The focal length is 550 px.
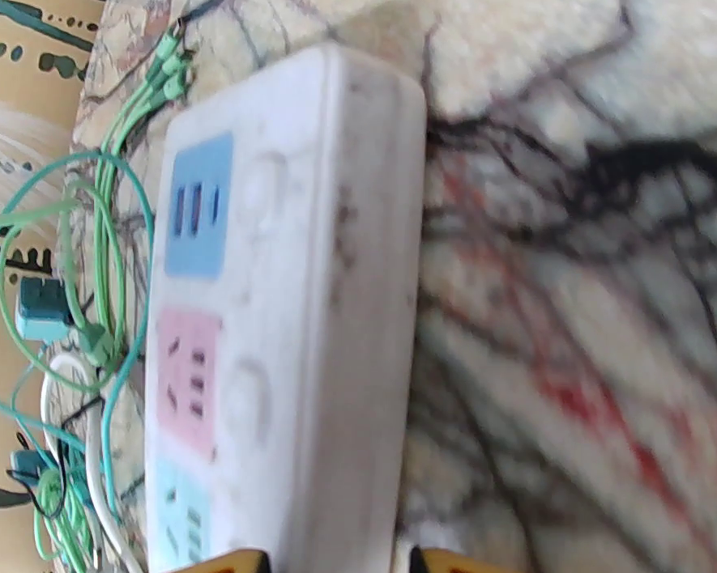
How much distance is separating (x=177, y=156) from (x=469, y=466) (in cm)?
10.8

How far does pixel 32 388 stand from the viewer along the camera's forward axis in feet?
1.559

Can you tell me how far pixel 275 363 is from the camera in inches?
3.85

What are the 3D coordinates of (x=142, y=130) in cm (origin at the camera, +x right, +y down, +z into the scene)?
(-10.9, -7.8, 25.2)

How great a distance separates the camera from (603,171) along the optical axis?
8.5 centimetres

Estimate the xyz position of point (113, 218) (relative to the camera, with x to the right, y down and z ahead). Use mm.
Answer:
(-134, -36, 276)

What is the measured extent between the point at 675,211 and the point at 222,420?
9.5 centimetres

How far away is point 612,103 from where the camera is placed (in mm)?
83

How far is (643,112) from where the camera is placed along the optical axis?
7.9 centimetres

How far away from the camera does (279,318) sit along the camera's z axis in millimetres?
98

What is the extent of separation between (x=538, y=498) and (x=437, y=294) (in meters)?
0.046

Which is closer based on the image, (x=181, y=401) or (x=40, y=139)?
(x=181, y=401)

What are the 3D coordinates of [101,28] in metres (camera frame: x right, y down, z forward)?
(-0.214, -0.213, 0.377)

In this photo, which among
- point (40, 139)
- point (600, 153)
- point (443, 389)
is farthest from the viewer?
point (40, 139)

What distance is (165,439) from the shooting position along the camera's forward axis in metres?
0.133

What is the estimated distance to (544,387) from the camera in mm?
91

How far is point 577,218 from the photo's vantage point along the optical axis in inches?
3.49

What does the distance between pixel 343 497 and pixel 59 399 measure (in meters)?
0.358

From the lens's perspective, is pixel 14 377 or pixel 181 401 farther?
pixel 14 377

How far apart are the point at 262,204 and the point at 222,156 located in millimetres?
23

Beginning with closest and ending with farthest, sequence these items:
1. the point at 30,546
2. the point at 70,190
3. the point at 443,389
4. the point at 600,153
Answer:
the point at 600,153 → the point at 443,389 → the point at 70,190 → the point at 30,546

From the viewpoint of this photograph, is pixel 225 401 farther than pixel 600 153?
Yes

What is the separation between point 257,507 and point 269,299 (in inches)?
1.62
